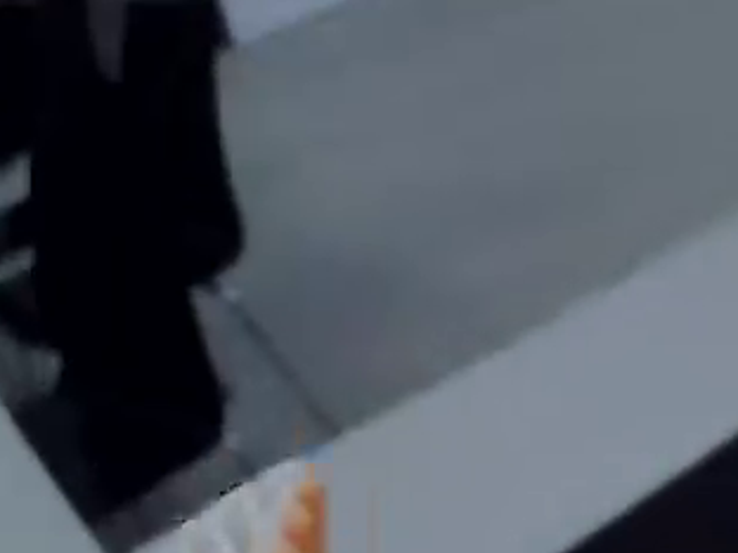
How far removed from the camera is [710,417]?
82.2 centimetres

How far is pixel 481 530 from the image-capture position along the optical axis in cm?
77.3

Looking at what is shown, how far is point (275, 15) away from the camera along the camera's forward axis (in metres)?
3.618

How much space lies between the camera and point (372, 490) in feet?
2.791

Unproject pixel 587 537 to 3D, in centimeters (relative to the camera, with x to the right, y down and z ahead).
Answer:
(12.5, 15.2, 73.7)

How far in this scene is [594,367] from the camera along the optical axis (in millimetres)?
926

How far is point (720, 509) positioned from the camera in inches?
28.48

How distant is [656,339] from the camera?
3.097ft

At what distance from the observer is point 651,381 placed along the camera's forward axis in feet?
2.908

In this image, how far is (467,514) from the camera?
2.606 feet
